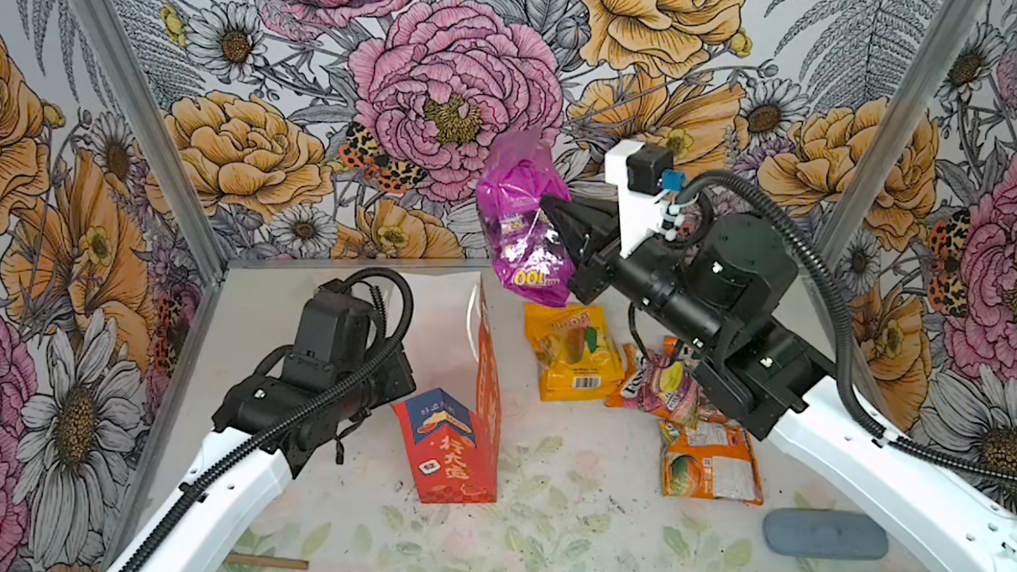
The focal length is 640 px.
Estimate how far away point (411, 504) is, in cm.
92.6
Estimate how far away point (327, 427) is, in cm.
55.4
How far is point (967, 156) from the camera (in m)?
0.907
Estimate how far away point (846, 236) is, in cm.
120.5
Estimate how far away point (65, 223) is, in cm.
84.7
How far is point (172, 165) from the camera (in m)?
1.071
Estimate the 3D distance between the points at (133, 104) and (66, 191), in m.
0.202
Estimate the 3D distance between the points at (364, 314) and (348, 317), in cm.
1.6
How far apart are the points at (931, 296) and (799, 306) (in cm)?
24.3
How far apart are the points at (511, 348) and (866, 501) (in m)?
0.690
